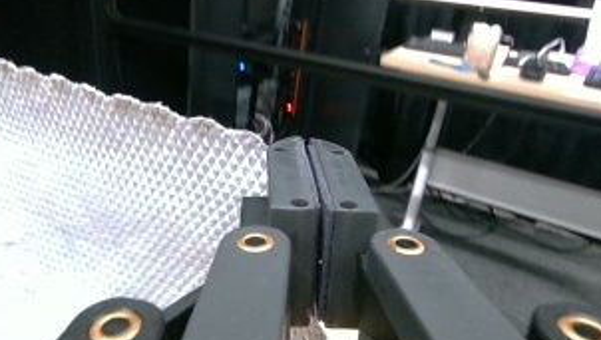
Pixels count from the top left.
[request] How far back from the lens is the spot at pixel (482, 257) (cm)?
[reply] 166.5cm
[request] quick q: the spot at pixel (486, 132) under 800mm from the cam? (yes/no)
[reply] No
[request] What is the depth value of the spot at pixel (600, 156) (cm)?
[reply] 167.1cm
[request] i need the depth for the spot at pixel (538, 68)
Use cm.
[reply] 107.7cm
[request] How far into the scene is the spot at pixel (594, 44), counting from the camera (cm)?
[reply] 117.8cm
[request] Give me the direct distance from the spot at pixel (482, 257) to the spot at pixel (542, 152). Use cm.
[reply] 48.1cm
